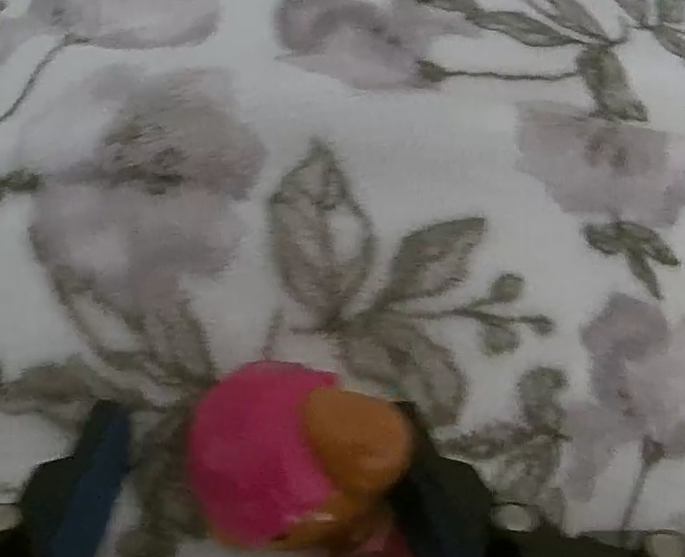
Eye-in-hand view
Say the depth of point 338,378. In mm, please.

About 125 mm from the camera.

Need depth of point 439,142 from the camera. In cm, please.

13.7 cm from the camera.

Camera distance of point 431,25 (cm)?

Around 16.2 cm.

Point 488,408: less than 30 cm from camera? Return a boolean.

True

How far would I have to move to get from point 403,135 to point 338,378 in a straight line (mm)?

Looks like 63 mm.

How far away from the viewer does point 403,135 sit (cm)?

Roughly 13.6 cm from the viewpoint.

